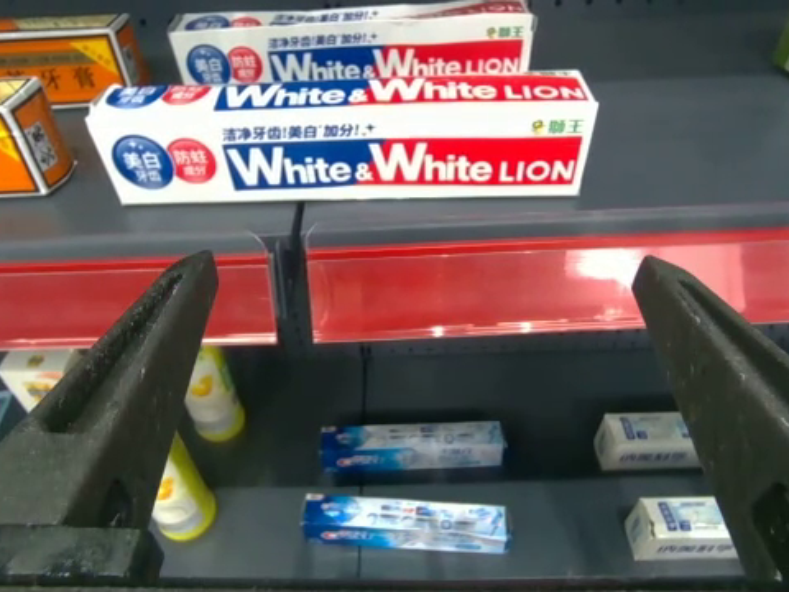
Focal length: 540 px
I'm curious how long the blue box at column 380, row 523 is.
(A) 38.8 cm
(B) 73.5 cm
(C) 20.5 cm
C
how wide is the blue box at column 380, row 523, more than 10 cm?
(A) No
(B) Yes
A
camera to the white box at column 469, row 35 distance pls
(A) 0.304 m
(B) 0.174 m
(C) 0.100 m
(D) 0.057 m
A
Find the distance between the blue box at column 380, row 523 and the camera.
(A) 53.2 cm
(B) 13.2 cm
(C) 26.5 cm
A
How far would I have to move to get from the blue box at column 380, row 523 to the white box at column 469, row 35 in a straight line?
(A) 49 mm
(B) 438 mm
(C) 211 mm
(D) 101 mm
B
